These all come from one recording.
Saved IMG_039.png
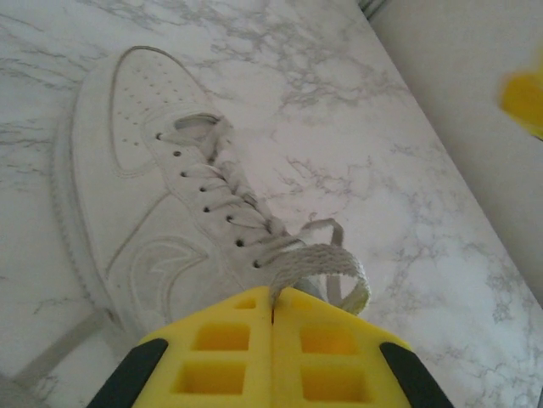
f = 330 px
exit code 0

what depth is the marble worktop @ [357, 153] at Approx. 40.7cm
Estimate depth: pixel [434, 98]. Approx. 64.6cm
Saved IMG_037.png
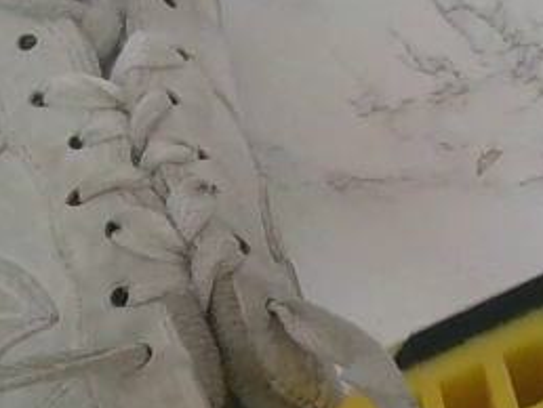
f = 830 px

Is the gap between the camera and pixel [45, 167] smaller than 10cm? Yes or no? No
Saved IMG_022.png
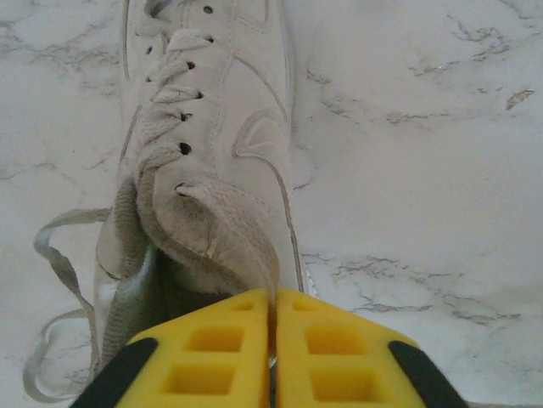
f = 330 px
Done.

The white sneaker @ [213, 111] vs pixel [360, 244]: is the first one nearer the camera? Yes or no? Yes
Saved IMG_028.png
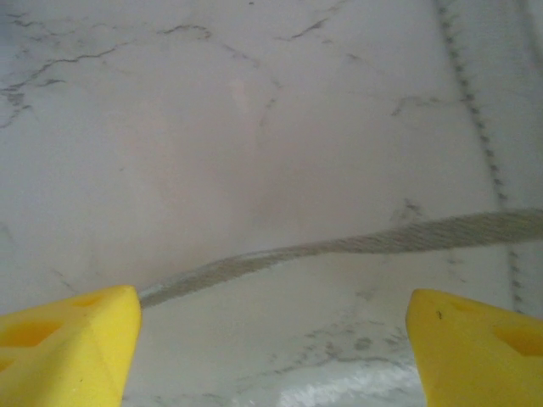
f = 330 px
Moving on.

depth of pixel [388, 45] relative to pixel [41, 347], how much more Approx. 4.8cm
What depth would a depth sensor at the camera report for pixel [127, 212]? Approx. 11.4cm
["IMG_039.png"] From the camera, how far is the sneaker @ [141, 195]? Approx. 16.0cm
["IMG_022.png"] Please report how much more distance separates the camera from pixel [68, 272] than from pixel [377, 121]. Approx. 3.5cm
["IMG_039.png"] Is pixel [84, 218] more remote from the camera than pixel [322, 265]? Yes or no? Yes
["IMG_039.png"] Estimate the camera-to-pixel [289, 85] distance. Approx. 38.5cm
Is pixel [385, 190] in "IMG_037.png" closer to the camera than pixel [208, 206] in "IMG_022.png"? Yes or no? No
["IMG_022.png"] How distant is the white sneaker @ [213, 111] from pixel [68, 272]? Approx. 16.9cm
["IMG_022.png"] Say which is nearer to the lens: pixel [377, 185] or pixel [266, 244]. Pixel [266, 244]
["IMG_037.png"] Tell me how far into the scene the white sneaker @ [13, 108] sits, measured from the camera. Approx. 17.3cm
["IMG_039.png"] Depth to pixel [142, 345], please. Approx. 6.3cm
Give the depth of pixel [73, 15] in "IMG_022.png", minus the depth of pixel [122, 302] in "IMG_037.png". 8.2cm
